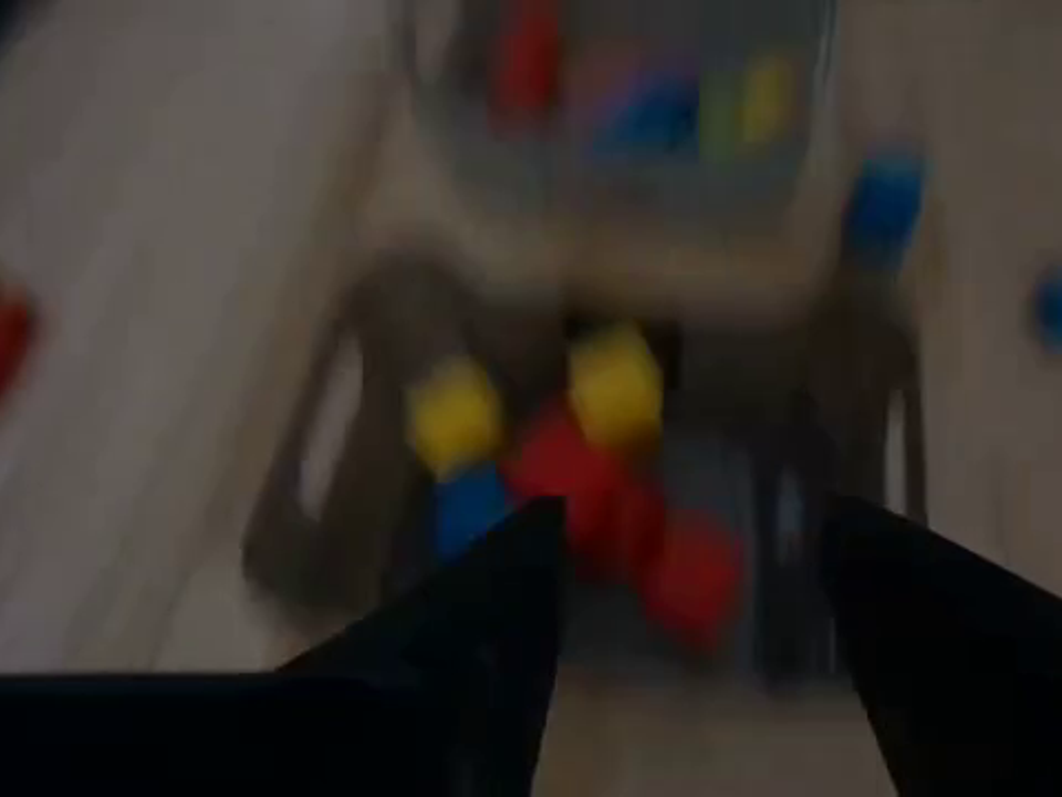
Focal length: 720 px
The photo shows the red cube seen at <689, 585>, relative to the yellow block seen at <454, 401>, on the right.
Sliding the yellow block seen at <454, 401> over to the red cube seen at <689, 585> would move it in the image in this vertical direction: down.
